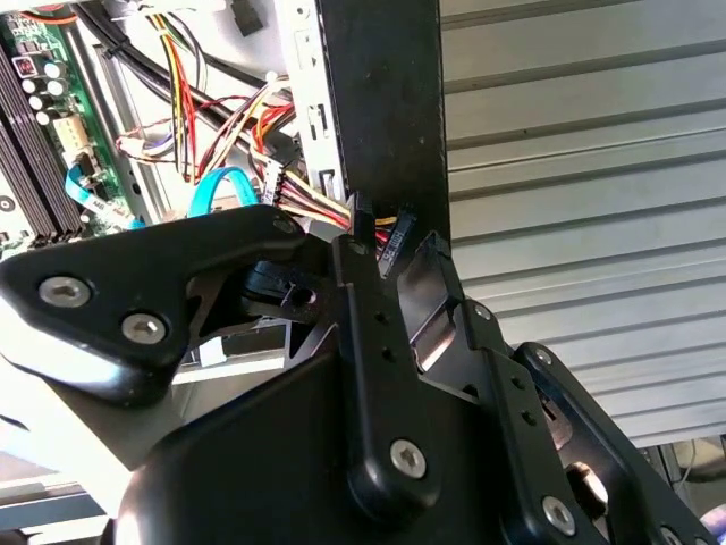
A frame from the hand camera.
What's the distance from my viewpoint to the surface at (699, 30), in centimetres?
30.3 centimetres.
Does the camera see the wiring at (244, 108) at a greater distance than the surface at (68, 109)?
No.
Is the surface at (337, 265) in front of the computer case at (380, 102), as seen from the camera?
Yes.
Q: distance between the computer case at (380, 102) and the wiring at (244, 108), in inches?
4.6 inches.
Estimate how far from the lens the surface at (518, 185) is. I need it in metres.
0.348 metres.
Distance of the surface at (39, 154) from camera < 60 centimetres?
Yes.
